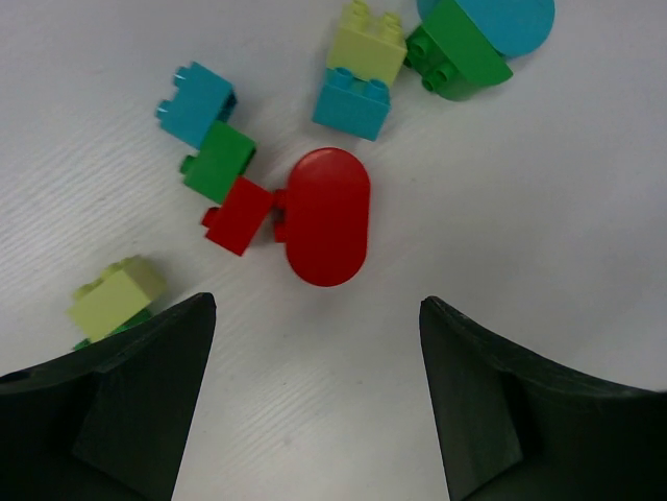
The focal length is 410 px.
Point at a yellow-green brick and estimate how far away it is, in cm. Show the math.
Location: (130, 284)
Opposite edges: (77, 324), (152, 268)
Size in the image = √((152 − 77)² + (324 − 268)²) = 94 px
Actual size ≈ 4.0 cm
Distance from the camera = focal length × actual size / size in the image = 410 × 4.0 / 94 = 17.4 cm
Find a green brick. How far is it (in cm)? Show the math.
Location: (223, 159)
Opposite edges: (197, 191), (236, 132)
Size in the image = √((236 − 197)² + (191 − 132)²) = 71 px
Actual size ≈ 3.0 cm
Distance from the camera = focal length × actual size / size in the image = 410 × 3.0 / 71 = 17.3 cm
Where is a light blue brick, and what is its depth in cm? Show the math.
Location: (352, 104)
Opposite edges: (320, 92), (386, 114)
Size in the image = √((386 − 320)² + (114 − 92)²) = 70 px
Actual size ≈ 3.1 cm
Distance from the camera = focal length × actual size / size in the image = 410 × 3.1 / 70 = 18.2 cm
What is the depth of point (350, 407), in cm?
23.5
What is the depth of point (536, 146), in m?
0.229
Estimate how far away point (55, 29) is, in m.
0.183
